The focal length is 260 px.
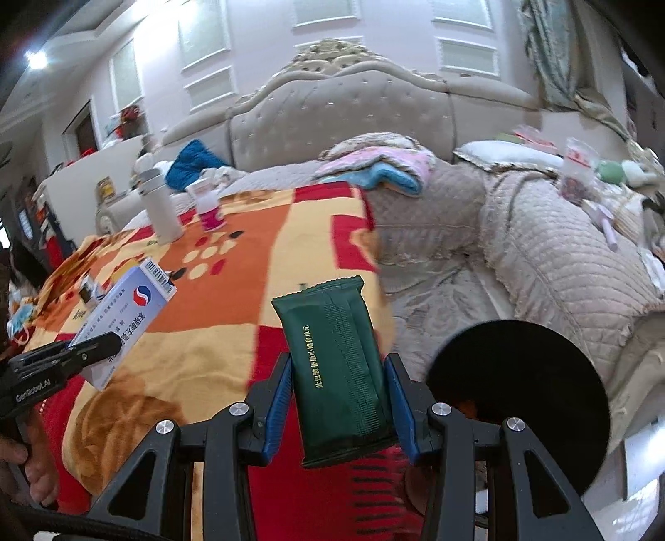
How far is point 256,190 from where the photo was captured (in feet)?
2.06

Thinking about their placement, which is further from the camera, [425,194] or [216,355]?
[425,194]

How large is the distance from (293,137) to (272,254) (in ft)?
4.64

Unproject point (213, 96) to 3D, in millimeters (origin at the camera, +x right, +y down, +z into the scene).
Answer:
(-951, -1572, 1400)

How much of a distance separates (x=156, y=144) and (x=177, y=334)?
7.926ft

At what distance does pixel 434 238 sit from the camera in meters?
1.06

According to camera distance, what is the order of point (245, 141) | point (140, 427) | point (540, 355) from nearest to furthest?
point (140, 427) < point (540, 355) < point (245, 141)

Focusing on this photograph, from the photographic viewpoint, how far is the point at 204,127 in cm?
145.5

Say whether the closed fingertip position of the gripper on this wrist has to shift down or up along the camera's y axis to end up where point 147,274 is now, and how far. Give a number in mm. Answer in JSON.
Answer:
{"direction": "up", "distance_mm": 56}

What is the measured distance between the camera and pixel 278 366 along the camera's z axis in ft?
0.35

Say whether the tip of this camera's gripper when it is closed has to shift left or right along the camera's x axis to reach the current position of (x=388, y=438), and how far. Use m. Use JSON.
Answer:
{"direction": "right", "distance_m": 0.022}

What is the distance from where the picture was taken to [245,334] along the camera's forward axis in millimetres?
223

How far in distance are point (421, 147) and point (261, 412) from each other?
131.5 centimetres

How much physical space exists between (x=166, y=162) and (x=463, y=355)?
233.1cm

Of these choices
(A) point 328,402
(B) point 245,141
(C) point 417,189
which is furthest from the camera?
(B) point 245,141

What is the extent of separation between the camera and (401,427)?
81 mm

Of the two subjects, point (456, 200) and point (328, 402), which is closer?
point (328, 402)

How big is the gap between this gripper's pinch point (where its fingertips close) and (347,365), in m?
0.02

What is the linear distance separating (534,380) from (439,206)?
0.92m

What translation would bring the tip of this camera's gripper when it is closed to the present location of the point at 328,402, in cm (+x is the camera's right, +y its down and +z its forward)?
(-0.3, 0.9, -2.7)

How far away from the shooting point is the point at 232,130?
143.9 cm

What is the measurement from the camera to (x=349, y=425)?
9.8 centimetres

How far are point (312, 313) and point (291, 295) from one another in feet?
0.05

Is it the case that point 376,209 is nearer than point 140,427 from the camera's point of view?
No

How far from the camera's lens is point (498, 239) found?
85.7 cm

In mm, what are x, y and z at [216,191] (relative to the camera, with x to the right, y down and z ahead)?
(-651, -575, 1227)

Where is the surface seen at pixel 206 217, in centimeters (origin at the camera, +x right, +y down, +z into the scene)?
(-25.2, -15.4, 44.5)
